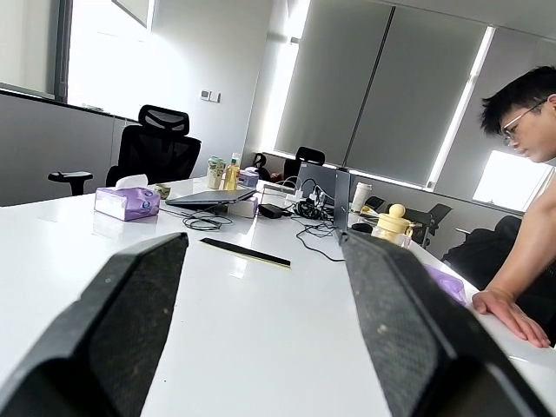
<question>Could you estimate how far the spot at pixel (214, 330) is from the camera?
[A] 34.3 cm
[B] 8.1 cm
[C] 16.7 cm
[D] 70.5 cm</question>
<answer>A</answer>
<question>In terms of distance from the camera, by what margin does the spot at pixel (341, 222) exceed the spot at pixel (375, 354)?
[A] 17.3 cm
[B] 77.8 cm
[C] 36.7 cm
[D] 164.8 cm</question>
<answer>B</answer>
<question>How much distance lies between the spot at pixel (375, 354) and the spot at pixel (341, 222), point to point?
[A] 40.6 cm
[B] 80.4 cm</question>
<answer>B</answer>
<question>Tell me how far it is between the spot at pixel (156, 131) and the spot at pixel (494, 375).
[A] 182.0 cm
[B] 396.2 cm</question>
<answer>A</answer>
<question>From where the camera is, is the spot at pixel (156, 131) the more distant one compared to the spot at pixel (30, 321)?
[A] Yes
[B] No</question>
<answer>A</answer>
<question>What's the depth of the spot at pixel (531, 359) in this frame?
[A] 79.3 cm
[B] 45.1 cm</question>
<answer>B</answer>
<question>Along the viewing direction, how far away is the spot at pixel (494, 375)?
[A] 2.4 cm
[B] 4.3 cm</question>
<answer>B</answer>
